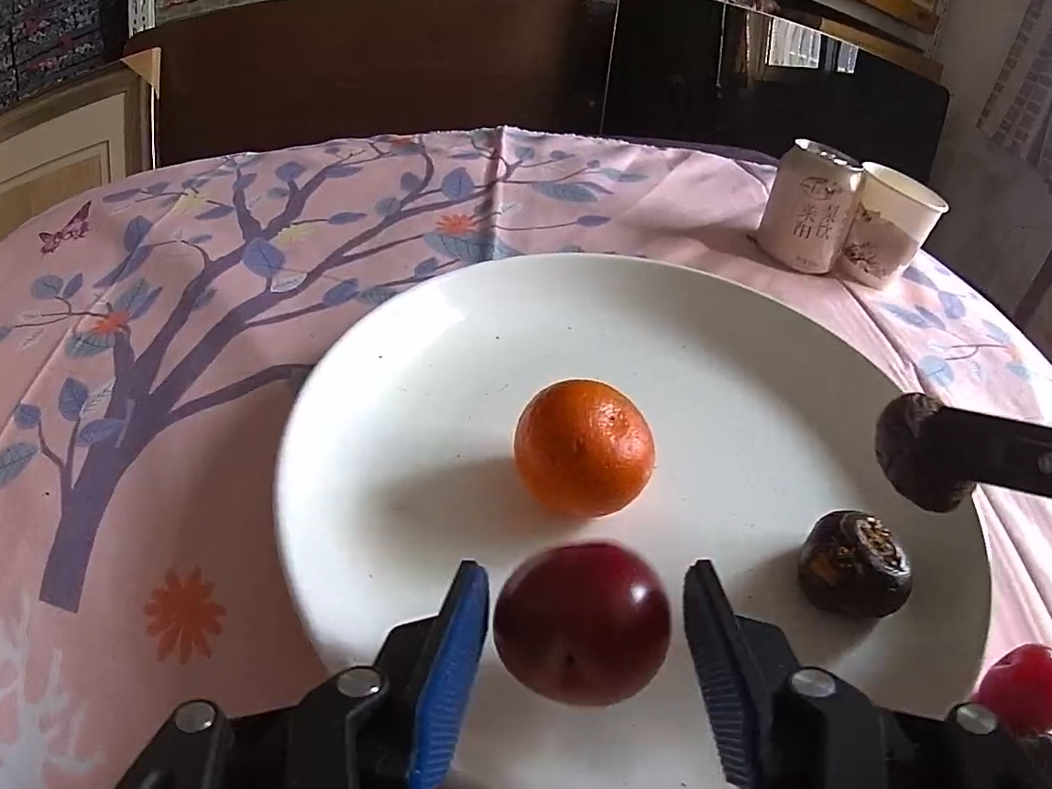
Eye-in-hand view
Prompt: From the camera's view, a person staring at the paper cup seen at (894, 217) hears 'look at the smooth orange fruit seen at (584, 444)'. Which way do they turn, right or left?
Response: left

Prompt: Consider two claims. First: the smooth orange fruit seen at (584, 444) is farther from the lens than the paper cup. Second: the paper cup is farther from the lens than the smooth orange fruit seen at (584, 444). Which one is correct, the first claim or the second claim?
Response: the second claim

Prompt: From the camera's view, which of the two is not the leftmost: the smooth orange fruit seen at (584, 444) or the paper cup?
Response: the paper cup

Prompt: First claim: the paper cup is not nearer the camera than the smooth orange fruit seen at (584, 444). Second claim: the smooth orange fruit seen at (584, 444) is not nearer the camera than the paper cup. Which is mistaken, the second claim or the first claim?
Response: the second claim

